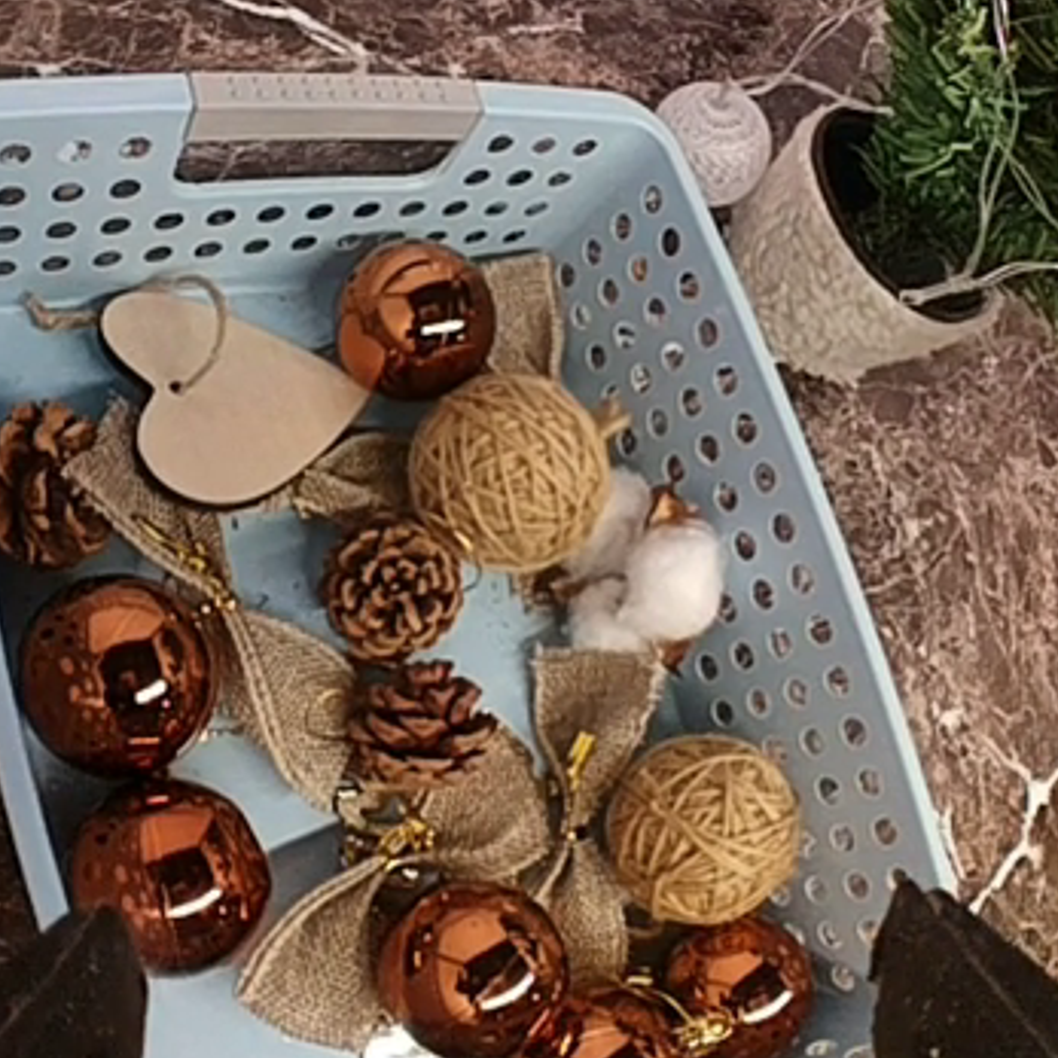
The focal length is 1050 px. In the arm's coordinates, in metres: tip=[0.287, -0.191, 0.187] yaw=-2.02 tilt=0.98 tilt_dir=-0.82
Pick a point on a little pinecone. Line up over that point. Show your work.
Little pinecone: at (422, 727)
Where the gripper would land: (207, 925)
Error right in the image ~ 0.051 m
Error up in the image ~ 0.049 m
Image right, in the arm's axes = (cos(yaw), sin(yaw)) = (cos(-2.02), sin(-2.02)) = (-0.434, -0.901)
Image up, in the arm's axes = (-sin(yaw), cos(yaw)) = (0.901, -0.434)
Move = error right * image right + error up * image up = 0.051 * (-0.434, -0.901) + 0.049 * (0.901, -0.434) = (0.022, -0.067) m
New position = tip + move = (0.287, -0.191) + (0.022, -0.067) = (0.309, -0.258) m
Distance to move = sqrt(0.022**2 + (-0.067)**2) = 0.071 m
Lined up before moving (within 0.02 m)? 0.071 >= 0.02, so no
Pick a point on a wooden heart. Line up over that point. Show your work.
Wooden heart: at (245, 416)
Where the gripper would land: (207, 925)
Error right in the image ~ 0.005 m
Error up in the image ~ 0.129 m
Image right, in the arm's axes = (cos(yaw), sin(yaw)) = (cos(-2.02), sin(-2.02)) = (-0.434, -0.901)
Image up, in the arm's axes = (-sin(yaw), cos(yaw)) = (0.901, -0.434)
Move = error right * image right + error up * image up = 0.005 * (-0.434, -0.901) + 0.129 * (0.901, -0.434) = (0.114, -0.060) m
New position = tip + move = (0.287, -0.191) + (0.114, -0.060) = (0.401, -0.251) m
Distance to move = sqrt(0.114**2 + (-0.060)**2) = 0.129 m
Lined up before moving (within 0.02 m)? 0.129 >= 0.02, so no
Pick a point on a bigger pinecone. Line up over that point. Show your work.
Bigger pinecone: at (41, 522)
Where the gripper would land: (207, 925)
Error right in the image ~ -0.045 m
Error up in the image ~ 0.086 m
Image right, in the arm's axes = (cos(yaw), sin(yaw)) = (cos(-2.02), sin(-2.02)) = (-0.434, -0.901)
Image up, in the arm's axes = (-sin(yaw), cos(yaw)) = (0.901, -0.434)
Move = error right * image right + error up * image up = -0.045 * (-0.434, -0.901) + 0.086 * (0.901, -0.434) = (0.097, 0.003) m
New position = tip + move = (0.287, -0.191) + (0.097, 0.003) = (0.384, -0.188) m
Distance to move = sqrt(0.097**2 + 0.003**2) = 0.097 m
Lined up before moving (within 0.02 m)? 0.097 >= 0.02, so no
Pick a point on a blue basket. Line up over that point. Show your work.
Blue basket: at (56, 193)
Where the gripper would land: (207, 925)
Error right in the image ~ -0.057 m
Error up in the image ~ 0.161 m
Image right, in the arm's axes = (cos(yaw), sin(yaw)) = (cos(-2.02), sin(-2.02)) = (-0.434, -0.901)
Image up, in the arm's axes = (-sin(yaw), cos(yaw)) = (0.901, -0.434)
Move = error right * image right + error up * image up = -0.057 * (-0.434, -0.901) + 0.161 * (0.901, -0.434) = (0.170, -0.019) m
New position = tip + move = (0.287, -0.191) + (0.170, -0.019) = (0.457, -0.210) m
Distance to move = sqrt(0.170**2 + (-0.019)**2) = 0.171 m
Lined up before moving (within 0.02 m)? 0.171 >= 0.02, so no
